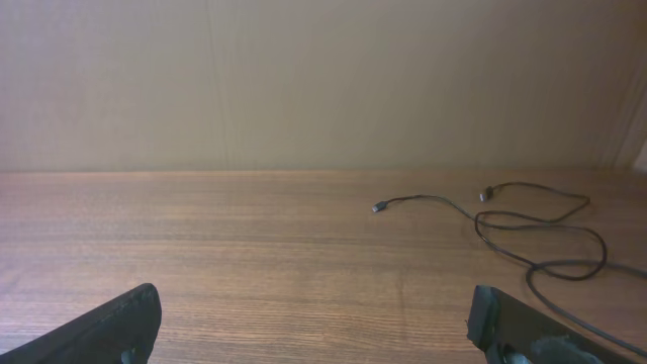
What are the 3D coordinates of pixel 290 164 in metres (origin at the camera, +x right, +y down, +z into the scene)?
(-0.059, -0.032, 0.655)

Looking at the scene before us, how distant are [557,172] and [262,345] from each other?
0.588 m

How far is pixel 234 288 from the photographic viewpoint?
0.359 metres

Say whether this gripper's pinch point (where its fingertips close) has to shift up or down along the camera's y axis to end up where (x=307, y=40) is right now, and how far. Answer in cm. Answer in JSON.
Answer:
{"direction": "up", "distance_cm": 27.4}

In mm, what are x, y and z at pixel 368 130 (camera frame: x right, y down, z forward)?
(91, -95, 616)

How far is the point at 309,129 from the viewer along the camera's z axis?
622mm

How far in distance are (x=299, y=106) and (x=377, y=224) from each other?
27.0 centimetres

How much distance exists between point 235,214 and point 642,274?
503 millimetres

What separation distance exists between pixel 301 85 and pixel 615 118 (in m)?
0.561

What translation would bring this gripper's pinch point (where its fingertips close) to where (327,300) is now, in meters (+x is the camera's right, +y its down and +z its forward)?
(0.007, 0.088, 0.245)

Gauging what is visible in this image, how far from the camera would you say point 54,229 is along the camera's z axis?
480 mm

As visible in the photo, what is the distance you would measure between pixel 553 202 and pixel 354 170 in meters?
0.325

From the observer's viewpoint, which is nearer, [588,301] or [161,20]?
[588,301]

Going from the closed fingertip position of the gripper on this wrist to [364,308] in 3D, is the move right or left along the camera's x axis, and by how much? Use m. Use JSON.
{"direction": "right", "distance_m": 0.045}

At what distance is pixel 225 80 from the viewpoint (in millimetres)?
589

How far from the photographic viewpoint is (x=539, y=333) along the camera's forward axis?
68 millimetres

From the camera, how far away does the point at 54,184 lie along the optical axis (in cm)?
62.5

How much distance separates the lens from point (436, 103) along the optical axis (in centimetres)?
58.6

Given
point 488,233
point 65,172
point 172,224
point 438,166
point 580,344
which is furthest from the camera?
point 65,172

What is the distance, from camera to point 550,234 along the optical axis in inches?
16.72

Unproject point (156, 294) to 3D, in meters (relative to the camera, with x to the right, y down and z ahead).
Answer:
(-0.047, 0.033, 0.094)

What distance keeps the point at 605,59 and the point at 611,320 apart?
45.1 centimetres

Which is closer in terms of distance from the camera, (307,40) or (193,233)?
(193,233)

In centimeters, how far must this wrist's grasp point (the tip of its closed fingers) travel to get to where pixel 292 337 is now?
23.4

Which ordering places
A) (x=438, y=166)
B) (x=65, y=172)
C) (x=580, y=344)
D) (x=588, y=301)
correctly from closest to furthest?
(x=580, y=344)
(x=588, y=301)
(x=438, y=166)
(x=65, y=172)

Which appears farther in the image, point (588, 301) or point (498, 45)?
point (498, 45)

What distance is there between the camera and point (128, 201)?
550 mm
